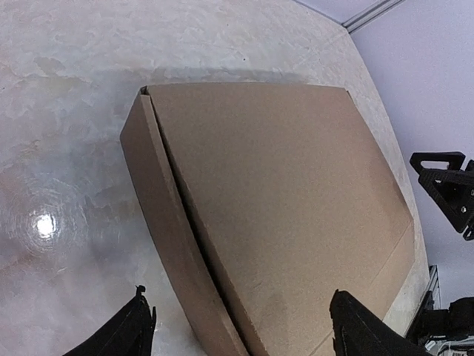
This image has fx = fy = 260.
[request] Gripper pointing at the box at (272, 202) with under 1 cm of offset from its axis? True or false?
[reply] False
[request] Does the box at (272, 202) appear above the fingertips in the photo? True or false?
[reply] True.
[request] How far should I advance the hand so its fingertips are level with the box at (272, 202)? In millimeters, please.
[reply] 70 mm ahead.
